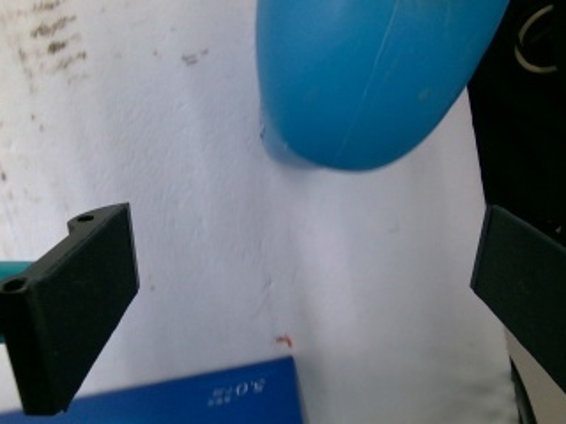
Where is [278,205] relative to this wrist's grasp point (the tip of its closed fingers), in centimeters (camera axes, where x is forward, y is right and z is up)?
(13.0, -0.9, 1.1)

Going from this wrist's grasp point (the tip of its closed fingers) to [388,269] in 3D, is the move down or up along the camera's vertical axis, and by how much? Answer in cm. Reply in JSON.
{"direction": "down", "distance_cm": 3.0}

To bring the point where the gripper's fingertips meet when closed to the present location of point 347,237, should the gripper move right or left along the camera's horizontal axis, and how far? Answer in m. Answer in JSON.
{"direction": "right", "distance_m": 0.035}

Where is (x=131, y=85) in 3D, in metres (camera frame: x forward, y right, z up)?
(0.231, -0.092, 0.077)

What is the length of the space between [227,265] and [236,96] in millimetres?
107

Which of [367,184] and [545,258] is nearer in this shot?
[545,258]

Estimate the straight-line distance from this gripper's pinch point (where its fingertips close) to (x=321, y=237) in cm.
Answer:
13.5

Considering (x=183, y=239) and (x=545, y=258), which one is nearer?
(x=545, y=258)

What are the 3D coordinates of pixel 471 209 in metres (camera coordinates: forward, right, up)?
(0.251, 0.122, 0.002)

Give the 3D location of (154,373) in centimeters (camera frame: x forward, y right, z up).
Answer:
(25.2, -8.5, -10.8)

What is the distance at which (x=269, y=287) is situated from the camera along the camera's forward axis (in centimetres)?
24.9

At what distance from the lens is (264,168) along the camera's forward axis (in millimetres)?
241

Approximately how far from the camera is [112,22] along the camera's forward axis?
226 millimetres

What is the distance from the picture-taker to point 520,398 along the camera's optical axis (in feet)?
0.88

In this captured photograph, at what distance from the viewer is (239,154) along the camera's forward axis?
0.24 m

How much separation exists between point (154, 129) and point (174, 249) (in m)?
0.08

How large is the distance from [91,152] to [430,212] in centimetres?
21.8

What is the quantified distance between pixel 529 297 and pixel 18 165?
268 mm

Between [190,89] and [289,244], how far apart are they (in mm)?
115

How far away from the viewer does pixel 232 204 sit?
242 mm

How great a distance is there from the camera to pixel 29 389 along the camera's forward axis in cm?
6.6

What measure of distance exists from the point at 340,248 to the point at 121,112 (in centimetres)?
16.1

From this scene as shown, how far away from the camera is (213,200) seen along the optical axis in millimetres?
241

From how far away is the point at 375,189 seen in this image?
0.25 m

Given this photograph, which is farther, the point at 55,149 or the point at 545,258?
the point at 55,149
